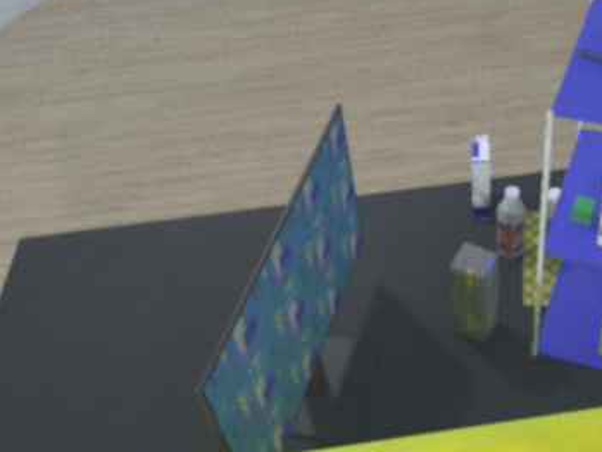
Which is closer to where the photo was taken from, the point at 582,356 or the point at 109,295?
the point at 582,356
Which is closer to where the photo was taken from, the point at 282,420 or the point at 116,380?
the point at 282,420
Which is closer to where the photo was taken from, the point at 245,370 or the point at 582,168?
the point at 245,370
how far away is the point at 295,318 from the camera in this shot
[feet]
about 4.4 ft
